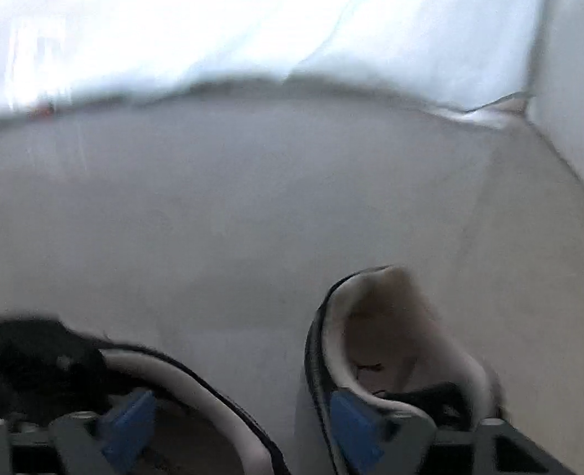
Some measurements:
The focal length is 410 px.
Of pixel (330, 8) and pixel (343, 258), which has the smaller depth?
pixel (343, 258)

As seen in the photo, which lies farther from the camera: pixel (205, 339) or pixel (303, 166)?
pixel (303, 166)

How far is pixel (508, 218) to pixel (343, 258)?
166 millimeters

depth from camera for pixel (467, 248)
306 millimeters

